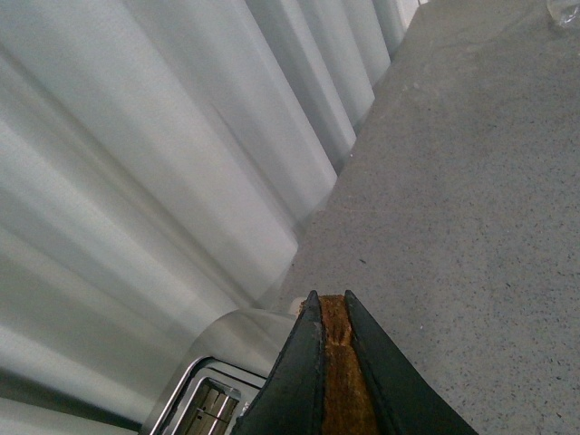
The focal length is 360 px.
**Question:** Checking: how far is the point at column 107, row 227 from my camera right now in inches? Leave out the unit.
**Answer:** 12.8

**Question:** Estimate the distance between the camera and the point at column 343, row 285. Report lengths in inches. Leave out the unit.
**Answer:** 18.4

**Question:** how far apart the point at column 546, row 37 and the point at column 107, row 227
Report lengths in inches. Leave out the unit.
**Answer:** 28.2

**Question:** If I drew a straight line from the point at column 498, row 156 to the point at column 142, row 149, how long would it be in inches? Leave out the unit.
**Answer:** 17.6

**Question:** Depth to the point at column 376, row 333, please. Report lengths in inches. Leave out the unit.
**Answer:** 3.3

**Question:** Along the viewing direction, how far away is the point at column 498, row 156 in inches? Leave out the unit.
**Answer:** 18.9

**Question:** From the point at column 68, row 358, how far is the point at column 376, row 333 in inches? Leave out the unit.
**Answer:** 12.3

